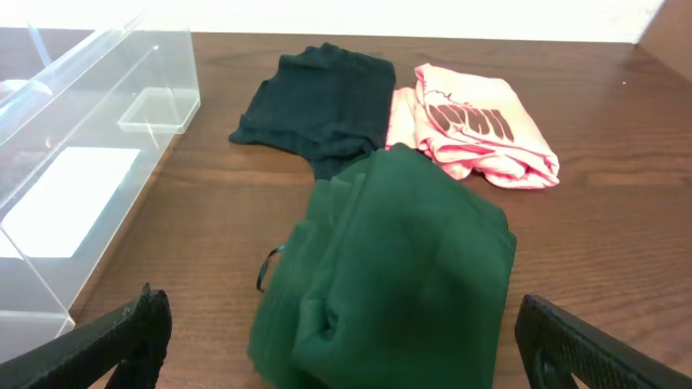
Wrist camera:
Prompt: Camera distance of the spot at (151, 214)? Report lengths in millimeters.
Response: Looks like 288 millimeters.

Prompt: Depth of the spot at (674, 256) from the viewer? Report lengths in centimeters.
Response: The spot at (674, 256) sits about 27.9 centimeters away.

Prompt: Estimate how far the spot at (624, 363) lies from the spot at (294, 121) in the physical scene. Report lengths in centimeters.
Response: I get 33.0 centimeters.

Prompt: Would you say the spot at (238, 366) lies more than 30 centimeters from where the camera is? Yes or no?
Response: no

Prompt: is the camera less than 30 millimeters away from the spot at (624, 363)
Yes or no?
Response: no

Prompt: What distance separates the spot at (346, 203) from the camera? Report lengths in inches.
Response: It's about 8.1 inches away.

